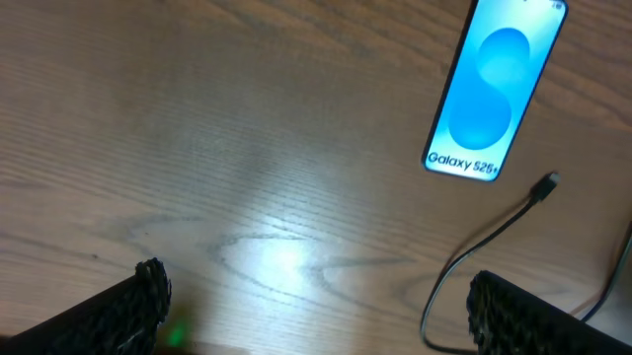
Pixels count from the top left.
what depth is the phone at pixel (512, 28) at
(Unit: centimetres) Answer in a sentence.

The distance between the camera and the phone comes out to 25.6 cm.

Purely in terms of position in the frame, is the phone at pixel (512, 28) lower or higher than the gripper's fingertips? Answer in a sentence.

In the frame, the phone at pixel (512, 28) appears higher than the gripper's fingertips.

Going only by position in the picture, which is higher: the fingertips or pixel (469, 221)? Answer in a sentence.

In the picture, pixel (469, 221) appears higher than the fingertips.

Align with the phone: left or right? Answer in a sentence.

The lateral correction needed for the phone is to the right.

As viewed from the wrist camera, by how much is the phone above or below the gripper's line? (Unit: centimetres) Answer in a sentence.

Viewed through the wrist-mounted camera, the phone is displaced vertically from the gripper's boresight by 6.8 cm up.

